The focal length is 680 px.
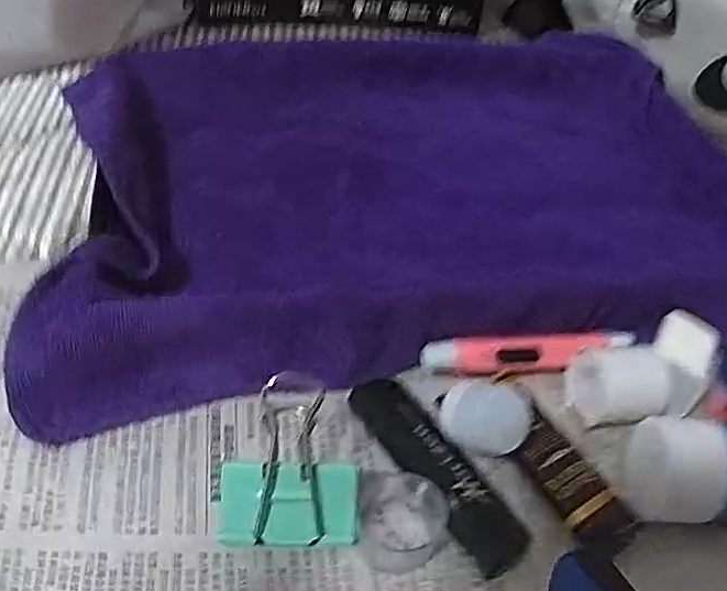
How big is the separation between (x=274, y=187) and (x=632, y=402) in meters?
0.19

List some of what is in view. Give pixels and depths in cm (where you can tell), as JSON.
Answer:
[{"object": "black tube", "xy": [438, 473], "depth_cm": 21.2}, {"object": "dark brown tube", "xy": [574, 479], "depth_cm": 21.6}, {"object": "mint-green binder clip", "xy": [289, 500], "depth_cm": 19.7}, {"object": "clear round cap", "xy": [403, 525]}, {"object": "folded purple towel", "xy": [388, 188], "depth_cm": 32.7}, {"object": "pink pen", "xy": [519, 353], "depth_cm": 24.6}]

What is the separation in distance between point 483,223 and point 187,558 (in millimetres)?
202

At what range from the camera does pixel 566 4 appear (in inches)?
18.96

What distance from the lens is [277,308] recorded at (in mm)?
223

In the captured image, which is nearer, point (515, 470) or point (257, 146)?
point (515, 470)

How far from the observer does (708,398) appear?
0.25m

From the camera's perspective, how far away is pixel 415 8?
1.537 feet

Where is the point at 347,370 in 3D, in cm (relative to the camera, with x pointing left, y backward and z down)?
(0.6, -24.1, 2.7)

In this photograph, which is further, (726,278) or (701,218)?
(701,218)

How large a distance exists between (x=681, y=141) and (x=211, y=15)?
328 millimetres

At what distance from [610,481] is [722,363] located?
67 millimetres

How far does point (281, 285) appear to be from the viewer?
0.27m

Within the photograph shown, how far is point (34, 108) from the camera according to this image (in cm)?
37.0

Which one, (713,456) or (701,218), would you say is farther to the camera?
(701,218)

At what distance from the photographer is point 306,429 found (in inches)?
9.11

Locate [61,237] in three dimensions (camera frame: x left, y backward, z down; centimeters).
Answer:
(13.9, -29.1, -2.9)

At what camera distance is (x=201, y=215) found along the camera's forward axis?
11.78 inches
